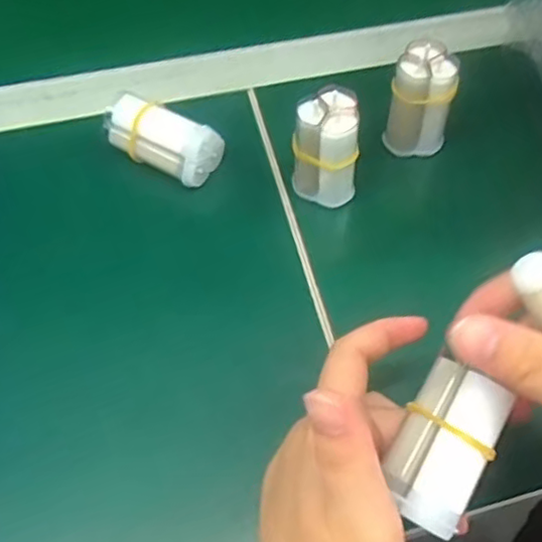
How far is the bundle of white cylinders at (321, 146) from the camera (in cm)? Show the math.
Endpoints: (330, 84), (327, 208)
True size: about 7.1 cm
Size in pixels = sqrt((330 - 327)^2 + (208 - 84)^2) = 124 px
Focal length: about 650 px
Distance from the camera = focal length * true size / size in pixels = 650 * 7.1 / 124 = 37.2 cm
